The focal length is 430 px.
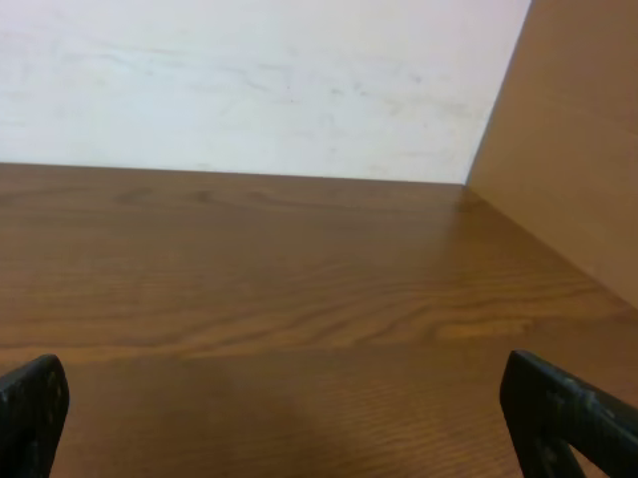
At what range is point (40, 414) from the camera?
0.08 meters

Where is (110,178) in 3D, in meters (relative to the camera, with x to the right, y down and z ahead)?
(-0.259, -0.075, 0.512)

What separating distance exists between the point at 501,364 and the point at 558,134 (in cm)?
35.4

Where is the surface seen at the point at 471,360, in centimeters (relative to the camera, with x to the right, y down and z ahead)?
(12.3, 9.9, 36.5)

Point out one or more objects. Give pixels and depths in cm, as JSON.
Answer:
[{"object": "brown cardboard panel", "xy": [613, 146], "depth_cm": 51.8}]

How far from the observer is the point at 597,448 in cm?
7.3

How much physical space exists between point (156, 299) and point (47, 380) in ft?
0.91

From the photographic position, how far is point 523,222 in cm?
63.5

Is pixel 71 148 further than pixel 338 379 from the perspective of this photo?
Yes

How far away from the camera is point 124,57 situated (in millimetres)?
478

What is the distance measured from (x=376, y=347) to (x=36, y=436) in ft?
0.98

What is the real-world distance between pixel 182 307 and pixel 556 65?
0.55 metres

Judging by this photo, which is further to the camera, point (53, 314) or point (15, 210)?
point (15, 210)

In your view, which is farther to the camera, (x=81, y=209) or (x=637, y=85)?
(x=637, y=85)

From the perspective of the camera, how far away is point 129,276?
1.191ft

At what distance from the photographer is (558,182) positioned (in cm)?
58.2

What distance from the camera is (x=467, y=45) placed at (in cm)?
61.1

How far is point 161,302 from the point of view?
0.34 metres
